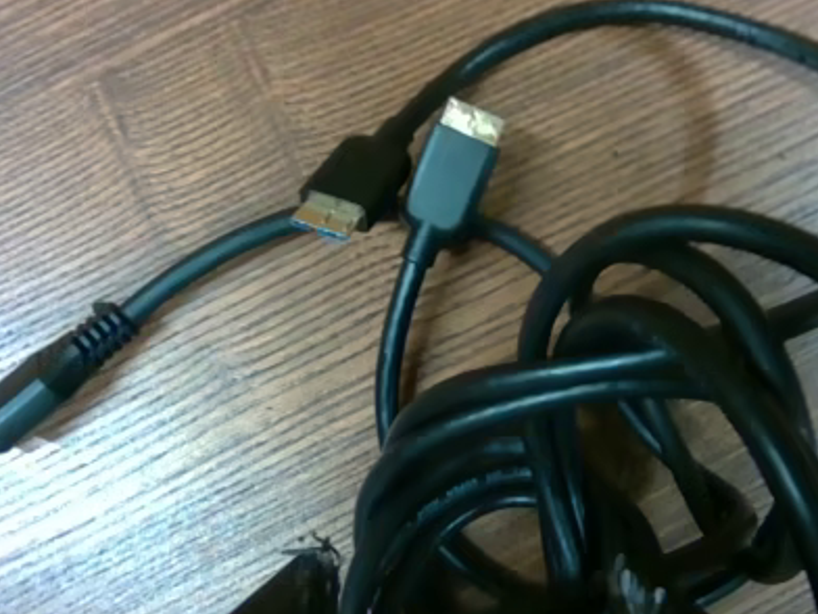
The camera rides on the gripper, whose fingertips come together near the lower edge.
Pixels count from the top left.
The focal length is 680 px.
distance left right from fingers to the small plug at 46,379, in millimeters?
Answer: 93 millimeters left
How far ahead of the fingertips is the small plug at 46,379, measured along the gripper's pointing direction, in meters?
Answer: 0.054 meters
